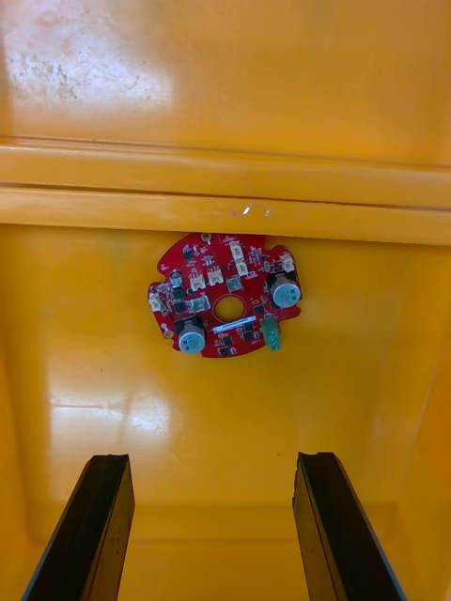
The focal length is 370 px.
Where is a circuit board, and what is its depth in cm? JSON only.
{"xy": [196, 274], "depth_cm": 21.9}
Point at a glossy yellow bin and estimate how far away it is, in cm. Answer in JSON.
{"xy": [107, 138], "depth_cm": 20.4}
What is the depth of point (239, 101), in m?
0.20
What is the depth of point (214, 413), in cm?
26.8
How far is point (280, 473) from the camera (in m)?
0.29
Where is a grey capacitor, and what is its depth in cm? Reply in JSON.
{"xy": [284, 293], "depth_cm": 21.3}
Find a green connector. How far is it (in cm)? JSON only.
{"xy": [270, 329], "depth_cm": 23.2}
